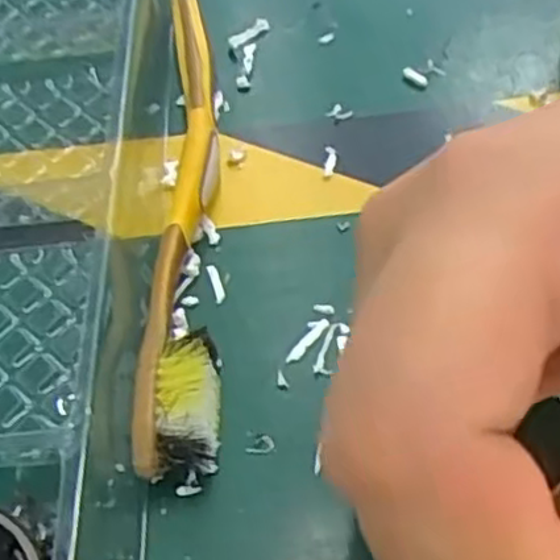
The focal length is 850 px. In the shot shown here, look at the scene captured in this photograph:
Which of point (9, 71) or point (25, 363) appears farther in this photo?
point (9, 71)

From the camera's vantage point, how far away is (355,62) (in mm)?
272

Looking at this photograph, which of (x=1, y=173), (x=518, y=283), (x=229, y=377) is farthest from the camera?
(x=1, y=173)

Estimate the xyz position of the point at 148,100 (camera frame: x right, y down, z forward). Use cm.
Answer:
(-3.9, -5.3, 25.6)

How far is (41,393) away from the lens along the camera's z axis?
0.182 metres

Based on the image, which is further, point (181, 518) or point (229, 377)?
point (229, 377)

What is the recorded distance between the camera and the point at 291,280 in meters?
0.210

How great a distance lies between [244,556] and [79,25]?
0.593 ft

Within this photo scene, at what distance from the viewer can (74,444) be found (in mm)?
171

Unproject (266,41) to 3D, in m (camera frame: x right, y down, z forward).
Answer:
(-0.004, -0.075, 0.275)

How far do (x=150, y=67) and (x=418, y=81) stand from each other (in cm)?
7.9

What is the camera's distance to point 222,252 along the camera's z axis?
0.708ft

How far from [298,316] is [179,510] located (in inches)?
2.18

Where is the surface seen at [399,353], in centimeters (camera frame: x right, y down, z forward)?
(1.3, 0.8, 9.6)

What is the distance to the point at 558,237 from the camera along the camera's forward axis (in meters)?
0.101

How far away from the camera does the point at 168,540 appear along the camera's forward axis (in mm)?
164

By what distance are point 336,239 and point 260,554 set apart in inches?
3.40

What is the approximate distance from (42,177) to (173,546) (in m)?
0.114

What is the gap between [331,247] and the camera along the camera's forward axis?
0.709ft

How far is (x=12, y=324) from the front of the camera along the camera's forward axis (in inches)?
7.67

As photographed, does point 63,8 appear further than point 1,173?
Yes

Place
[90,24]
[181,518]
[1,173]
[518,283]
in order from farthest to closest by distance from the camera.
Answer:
[90,24], [1,173], [181,518], [518,283]

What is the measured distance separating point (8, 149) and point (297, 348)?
10.5 centimetres
